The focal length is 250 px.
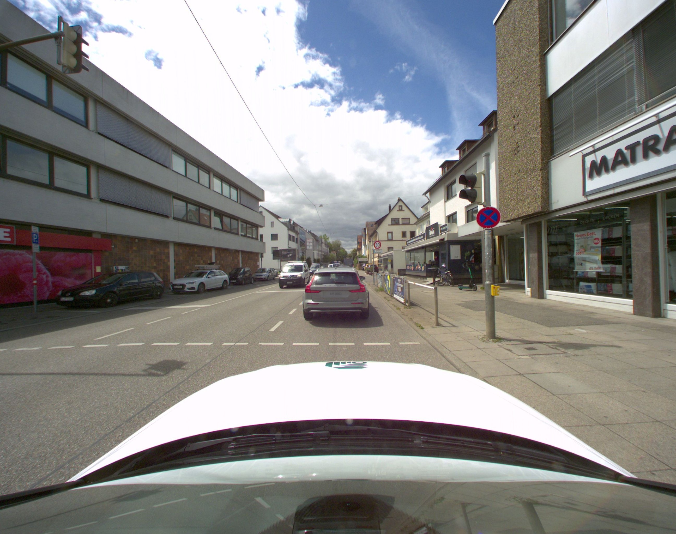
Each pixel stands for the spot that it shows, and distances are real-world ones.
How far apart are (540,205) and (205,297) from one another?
1545cm

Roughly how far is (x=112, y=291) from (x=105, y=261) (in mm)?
4980

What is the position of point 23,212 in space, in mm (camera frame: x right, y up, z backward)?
(-13203, 2171, -10444)

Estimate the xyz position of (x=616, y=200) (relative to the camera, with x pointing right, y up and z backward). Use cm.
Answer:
(660, 155, -609)

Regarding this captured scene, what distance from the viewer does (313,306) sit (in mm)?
6287

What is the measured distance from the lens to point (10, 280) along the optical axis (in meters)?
10.5

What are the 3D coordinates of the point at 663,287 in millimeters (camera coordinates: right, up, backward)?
(7866, -537, -6196)

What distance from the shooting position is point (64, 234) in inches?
487

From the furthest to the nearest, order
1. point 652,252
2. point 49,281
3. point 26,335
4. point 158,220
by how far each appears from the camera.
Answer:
point 158,220 → point 49,281 → point 26,335 → point 652,252

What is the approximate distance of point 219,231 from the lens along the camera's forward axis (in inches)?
1000

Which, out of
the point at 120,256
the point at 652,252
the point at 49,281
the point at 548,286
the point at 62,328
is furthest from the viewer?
the point at 120,256

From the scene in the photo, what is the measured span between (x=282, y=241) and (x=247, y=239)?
31830mm

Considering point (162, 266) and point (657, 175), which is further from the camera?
point (162, 266)

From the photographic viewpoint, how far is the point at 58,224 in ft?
38.2

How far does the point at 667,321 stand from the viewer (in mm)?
5241

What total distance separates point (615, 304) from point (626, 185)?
119 inches

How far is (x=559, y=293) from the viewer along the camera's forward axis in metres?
8.35

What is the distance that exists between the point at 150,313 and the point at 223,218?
63.1ft

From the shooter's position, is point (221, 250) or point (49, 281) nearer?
point (49, 281)

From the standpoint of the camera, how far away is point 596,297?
711 cm

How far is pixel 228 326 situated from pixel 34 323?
22.2ft

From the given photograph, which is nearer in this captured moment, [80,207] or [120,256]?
[80,207]

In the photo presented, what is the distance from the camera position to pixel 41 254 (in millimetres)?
11477
